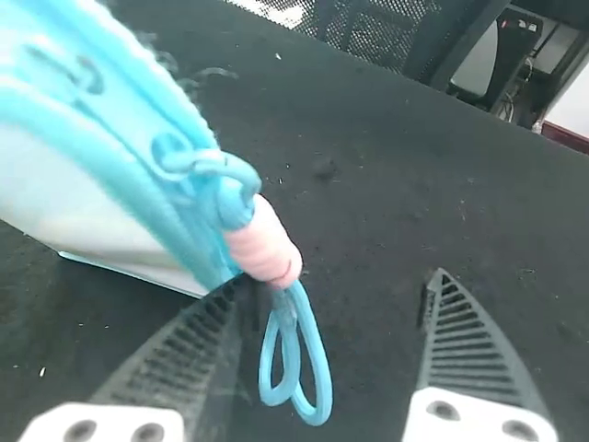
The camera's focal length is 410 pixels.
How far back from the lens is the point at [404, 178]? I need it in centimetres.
32.2 centimetres

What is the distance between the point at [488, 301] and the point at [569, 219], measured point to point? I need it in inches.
4.5 inches

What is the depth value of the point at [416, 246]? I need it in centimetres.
28.5 centimetres

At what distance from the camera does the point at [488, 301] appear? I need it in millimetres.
267 millimetres

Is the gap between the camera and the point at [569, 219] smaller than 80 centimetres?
yes

